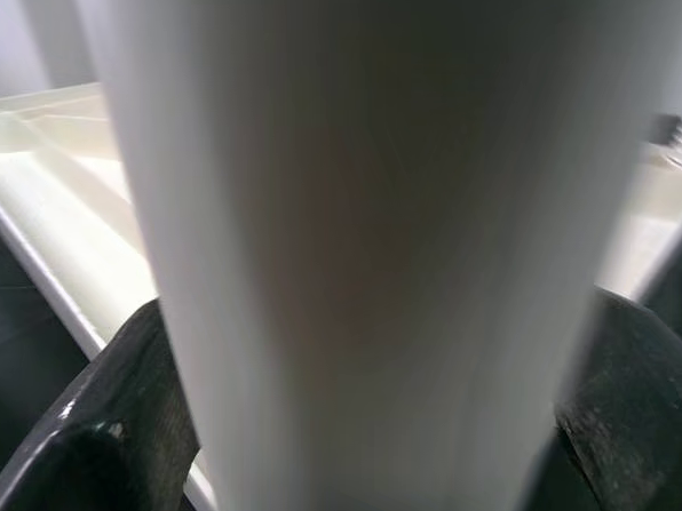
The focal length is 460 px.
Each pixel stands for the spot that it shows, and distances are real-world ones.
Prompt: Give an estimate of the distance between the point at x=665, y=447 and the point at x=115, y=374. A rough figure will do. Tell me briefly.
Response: Best guess: 70 millimetres.

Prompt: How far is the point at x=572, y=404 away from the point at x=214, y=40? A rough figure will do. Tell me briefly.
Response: roughly 69 millimetres

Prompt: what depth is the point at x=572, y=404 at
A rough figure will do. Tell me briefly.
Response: Close to 69 millimetres.

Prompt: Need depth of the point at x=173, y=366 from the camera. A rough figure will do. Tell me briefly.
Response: 66 millimetres, roughly.

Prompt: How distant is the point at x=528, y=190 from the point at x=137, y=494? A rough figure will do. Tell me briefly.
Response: Around 68 millimetres.

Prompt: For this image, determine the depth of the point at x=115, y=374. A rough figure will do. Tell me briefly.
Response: I'd estimate 60 millimetres.

